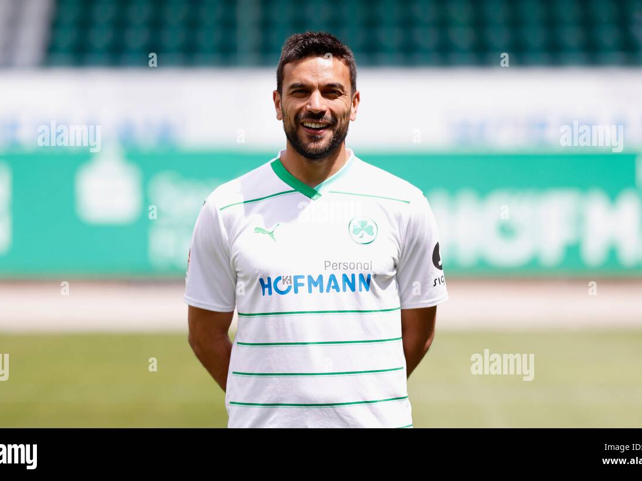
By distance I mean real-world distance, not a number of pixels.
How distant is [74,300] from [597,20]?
9.72 metres

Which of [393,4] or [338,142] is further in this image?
[393,4]

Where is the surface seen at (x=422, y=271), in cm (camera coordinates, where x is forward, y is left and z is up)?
(257, -31, -10)

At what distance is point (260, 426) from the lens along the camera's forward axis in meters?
2.35

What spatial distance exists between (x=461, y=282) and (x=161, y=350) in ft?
15.7

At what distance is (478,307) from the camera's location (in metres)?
10.9

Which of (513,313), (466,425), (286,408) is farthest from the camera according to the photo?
(513,313)

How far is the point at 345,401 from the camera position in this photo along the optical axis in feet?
7.64

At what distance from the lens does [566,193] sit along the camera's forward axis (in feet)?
36.8

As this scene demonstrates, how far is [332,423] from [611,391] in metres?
5.06

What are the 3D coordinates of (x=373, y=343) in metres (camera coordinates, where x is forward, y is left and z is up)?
(2.36, -0.15, -0.29)

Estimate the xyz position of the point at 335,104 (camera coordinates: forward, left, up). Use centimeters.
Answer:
(235, -4, 38)

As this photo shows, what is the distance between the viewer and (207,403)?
20.9 ft

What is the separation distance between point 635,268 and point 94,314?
7225 millimetres

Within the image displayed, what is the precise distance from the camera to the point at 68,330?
986cm

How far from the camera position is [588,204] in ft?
36.8

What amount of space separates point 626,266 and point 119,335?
6711mm

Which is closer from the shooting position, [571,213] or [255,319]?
[255,319]

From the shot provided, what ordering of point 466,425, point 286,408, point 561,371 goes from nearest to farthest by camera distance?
point 286,408
point 466,425
point 561,371

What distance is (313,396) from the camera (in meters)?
2.32

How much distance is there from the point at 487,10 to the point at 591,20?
1.76 m

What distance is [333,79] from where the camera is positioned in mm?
2353
